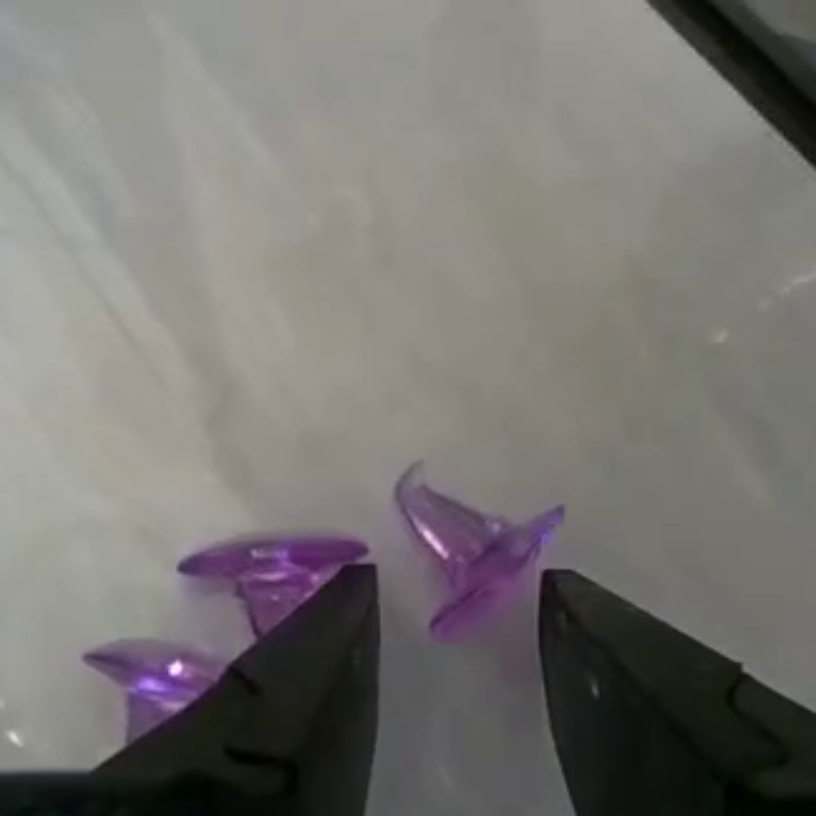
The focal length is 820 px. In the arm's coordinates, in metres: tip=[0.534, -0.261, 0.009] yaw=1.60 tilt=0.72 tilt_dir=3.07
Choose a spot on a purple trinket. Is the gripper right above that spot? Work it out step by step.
Purple trinket: pixel (454, 567)
Going straight down, the gripper lands at: (461, 605)
Gap right in the picture: about -0.001 m
Gap up in the picture: about 0.005 m
Picture right, in the arm's axes = (cos(yaw), sin(yaw)) = (cos(1.60), sin(1.60)) = (-0.029, 1.000)
Picture up, in the arm's axes = (-sin(yaw), cos(yaw)) = (-1.000, -0.029)
Move = gap right * picture right + gap up * picture up = -0.001 * (-0.029, 1.000) + 0.005 * (-1.000, -0.029) = (-0.005, -0.001) m
Goal = tip + move = (0.534, -0.261) + (-0.005, -0.001) = (0.529, -0.262) m
Distance to move = sqrt((-0.005)^2 + (-0.001)^2) = 0.005 m
Lined up (within 0.02 m)? 0.005 < 0.02, so yes
